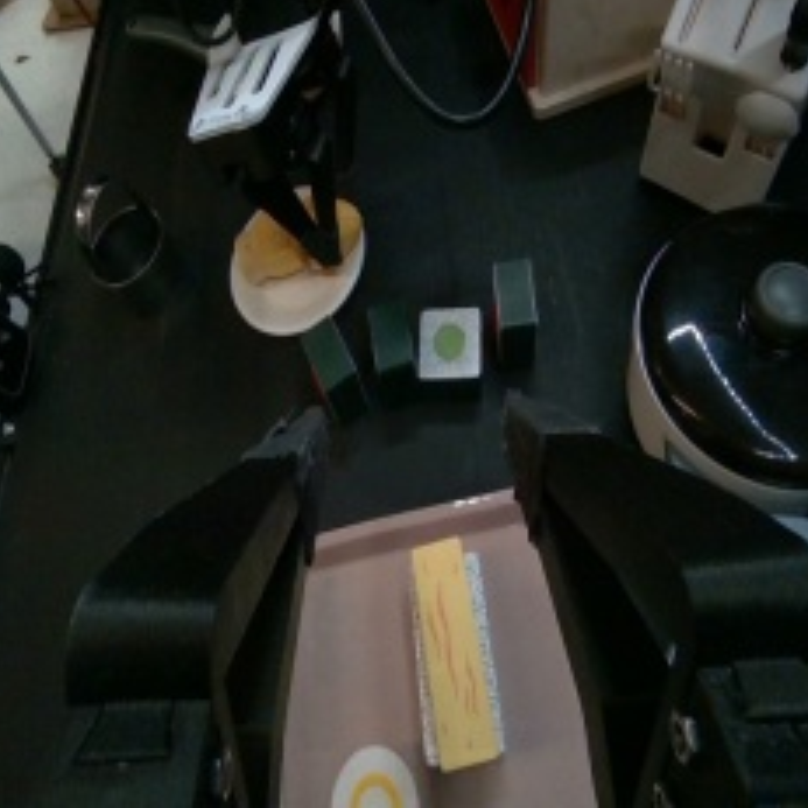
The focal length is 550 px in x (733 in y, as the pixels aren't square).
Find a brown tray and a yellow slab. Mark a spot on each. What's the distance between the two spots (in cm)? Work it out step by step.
Brown tray: at (344, 666), depth ≈ 28.6 cm
Yellow slab: at (459, 655), depth ≈ 24.6 cm
Offset across the image ≈ 5.9 cm
Depth offset = 28.6 - 24.6 = 4.0 cm
Distance = sqrt(offset across the image^2 + depth offset^2) = sqrt(5.9^2 + 4.0^2) = 7.1 cm
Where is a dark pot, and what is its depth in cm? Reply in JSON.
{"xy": [764, 316], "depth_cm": 23.5}
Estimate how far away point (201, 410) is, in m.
0.365
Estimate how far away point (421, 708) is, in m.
0.272
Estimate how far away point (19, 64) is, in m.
1.848
